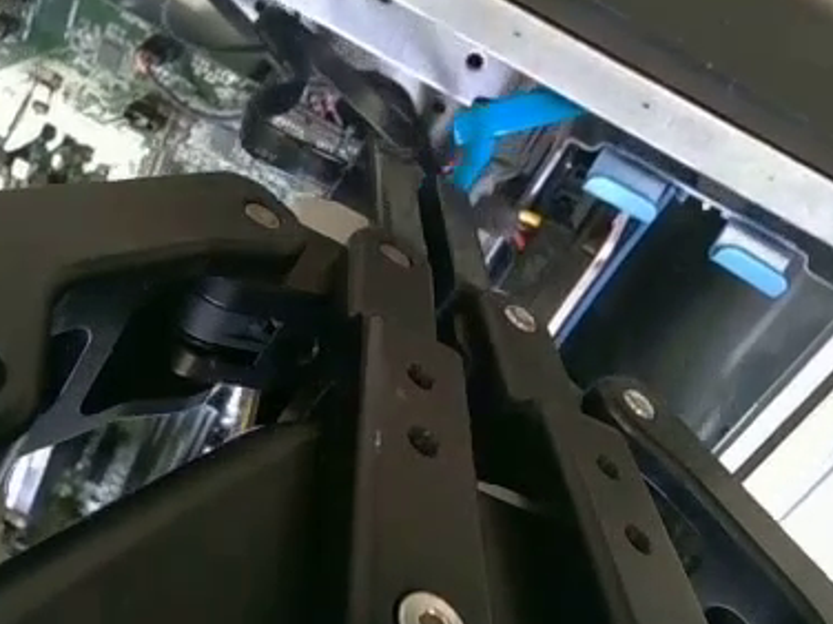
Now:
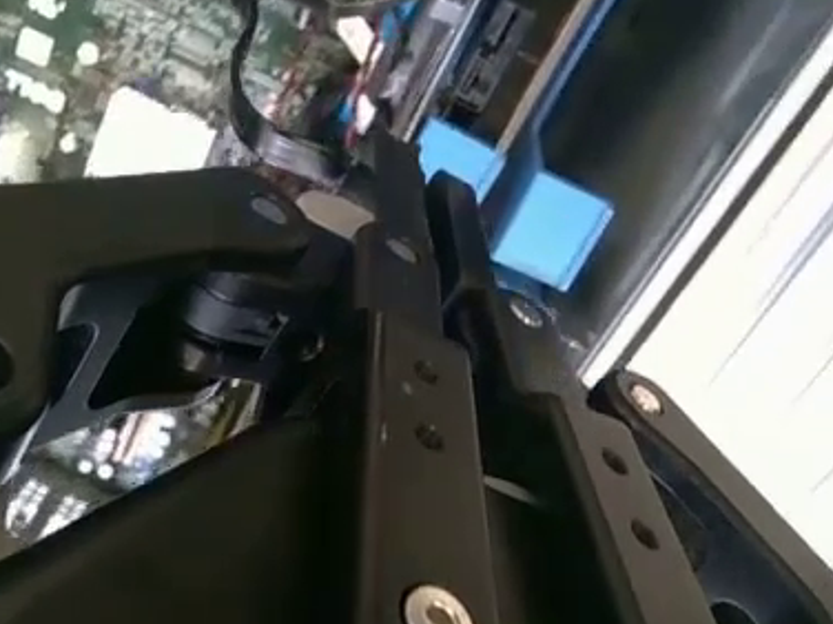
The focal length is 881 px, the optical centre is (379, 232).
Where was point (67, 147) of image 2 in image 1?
hidden
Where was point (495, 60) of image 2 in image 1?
hidden
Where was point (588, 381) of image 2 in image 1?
hidden
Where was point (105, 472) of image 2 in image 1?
hidden
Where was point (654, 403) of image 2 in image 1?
on the gripper
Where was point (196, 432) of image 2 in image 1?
hidden
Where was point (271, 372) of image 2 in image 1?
on the gripper
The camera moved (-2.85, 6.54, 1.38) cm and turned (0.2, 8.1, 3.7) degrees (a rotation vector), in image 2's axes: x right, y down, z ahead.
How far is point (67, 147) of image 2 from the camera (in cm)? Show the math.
In image 1: hidden, so can't triangulate
Estimated depth: about 37.1 cm
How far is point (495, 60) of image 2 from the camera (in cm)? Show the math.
In image 1: hidden, so can't triangulate
Estimated depth: about 20.8 cm
